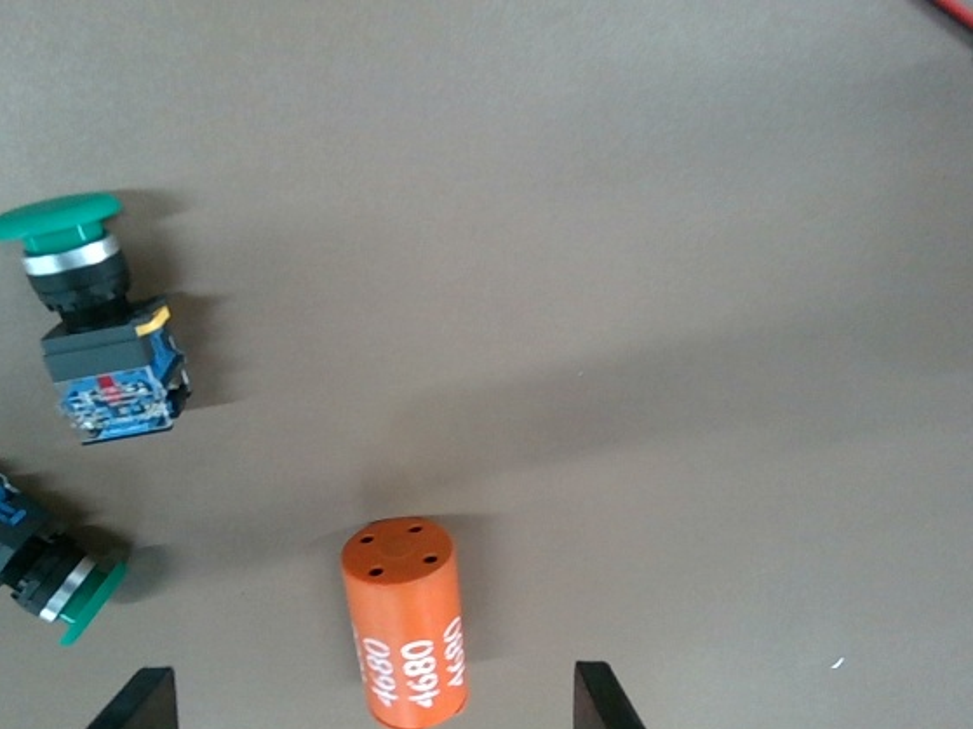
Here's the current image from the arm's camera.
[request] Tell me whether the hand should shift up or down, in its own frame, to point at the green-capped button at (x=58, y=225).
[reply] up
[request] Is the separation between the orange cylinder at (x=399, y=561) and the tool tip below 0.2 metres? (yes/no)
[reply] yes
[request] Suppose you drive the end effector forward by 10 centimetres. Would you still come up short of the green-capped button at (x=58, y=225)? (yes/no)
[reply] no
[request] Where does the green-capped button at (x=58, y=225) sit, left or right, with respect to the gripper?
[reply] left
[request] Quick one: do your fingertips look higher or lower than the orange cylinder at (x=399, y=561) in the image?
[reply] lower
